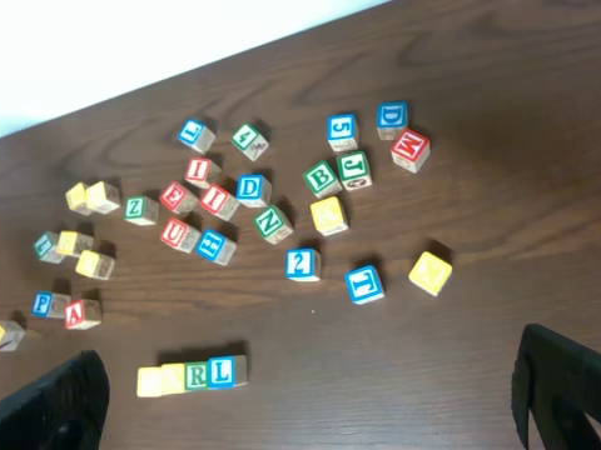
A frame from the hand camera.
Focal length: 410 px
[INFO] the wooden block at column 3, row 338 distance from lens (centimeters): 54
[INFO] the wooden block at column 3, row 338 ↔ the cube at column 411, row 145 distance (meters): 0.57
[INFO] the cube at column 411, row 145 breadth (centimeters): 4
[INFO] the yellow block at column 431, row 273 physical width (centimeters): 3
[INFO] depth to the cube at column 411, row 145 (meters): 0.42
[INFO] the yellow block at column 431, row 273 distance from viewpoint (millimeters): 381
